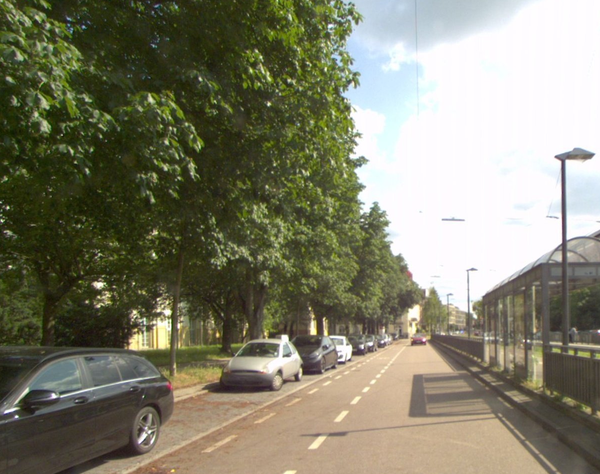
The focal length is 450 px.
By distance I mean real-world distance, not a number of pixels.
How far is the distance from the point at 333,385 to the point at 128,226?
7.42 m

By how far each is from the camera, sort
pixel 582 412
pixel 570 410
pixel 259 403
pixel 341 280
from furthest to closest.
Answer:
1. pixel 341 280
2. pixel 259 403
3. pixel 570 410
4. pixel 582 412

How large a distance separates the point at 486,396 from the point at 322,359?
821 cm

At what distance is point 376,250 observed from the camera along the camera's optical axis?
3671 centimetres

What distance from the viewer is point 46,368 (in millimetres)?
5470

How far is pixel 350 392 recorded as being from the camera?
492 inches

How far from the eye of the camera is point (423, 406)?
30.0ft

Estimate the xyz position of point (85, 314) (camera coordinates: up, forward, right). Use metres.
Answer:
(-4.92, 30.14, -12.42)

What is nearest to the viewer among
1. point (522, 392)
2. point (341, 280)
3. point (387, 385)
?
point (522, 392)

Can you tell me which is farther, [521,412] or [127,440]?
[521,412]

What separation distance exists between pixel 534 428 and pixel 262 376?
7.65 m

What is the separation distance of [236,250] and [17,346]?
17219 mm

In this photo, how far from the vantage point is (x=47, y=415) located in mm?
4831

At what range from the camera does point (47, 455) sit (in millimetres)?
4719

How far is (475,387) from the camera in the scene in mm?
11675

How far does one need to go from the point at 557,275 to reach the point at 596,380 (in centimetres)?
320

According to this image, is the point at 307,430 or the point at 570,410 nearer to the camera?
the point at 570,410

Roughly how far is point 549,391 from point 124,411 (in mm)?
7019

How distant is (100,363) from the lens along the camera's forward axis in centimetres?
631

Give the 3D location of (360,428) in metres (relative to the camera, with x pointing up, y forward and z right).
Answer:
(-3.35, 7.55, 1.04)

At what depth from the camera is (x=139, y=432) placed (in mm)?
6512

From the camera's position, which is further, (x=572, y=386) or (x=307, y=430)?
(x=307, y=430)

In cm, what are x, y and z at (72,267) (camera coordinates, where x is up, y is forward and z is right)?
(-129, 1828, -776)
